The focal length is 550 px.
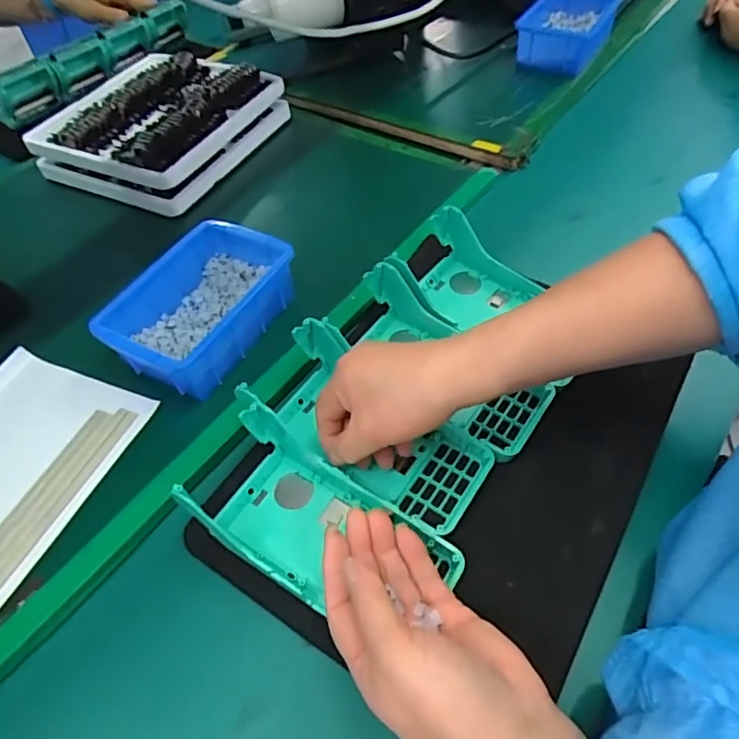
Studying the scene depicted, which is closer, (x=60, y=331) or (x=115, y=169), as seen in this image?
(x=60, y=331)

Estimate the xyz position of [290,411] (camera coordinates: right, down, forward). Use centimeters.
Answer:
(-6.0, 3.2, 41.9)

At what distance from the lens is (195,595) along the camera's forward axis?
38.4 centimetres

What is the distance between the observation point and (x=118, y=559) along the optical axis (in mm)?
371

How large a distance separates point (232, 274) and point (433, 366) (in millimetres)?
242

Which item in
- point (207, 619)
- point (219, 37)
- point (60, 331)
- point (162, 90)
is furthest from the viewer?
point (219, 37)

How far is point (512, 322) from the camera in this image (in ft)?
1.064

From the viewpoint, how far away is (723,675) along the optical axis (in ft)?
0.549

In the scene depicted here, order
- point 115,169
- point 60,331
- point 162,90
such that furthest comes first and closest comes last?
point 162,90 > point 115,169 > point 60,331

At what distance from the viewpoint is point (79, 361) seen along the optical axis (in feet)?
1.527

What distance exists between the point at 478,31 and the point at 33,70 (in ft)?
1.995

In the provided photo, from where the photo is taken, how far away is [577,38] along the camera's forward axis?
678 millimetres

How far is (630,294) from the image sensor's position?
0.303m

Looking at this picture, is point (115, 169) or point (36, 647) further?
point (115, 169)

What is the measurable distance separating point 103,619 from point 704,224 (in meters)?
0.431

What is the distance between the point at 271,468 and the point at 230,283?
0.181 m

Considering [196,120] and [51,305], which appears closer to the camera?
[51,305]

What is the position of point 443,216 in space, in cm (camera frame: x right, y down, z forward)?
(6.4, -13.1, 47.5)

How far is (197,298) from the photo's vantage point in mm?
491

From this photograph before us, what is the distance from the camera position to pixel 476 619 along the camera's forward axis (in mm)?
290

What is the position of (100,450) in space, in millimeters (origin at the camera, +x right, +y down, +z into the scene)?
(-201, 61, 415)

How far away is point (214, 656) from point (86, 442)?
0.597 feet

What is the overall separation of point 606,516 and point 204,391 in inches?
11.82
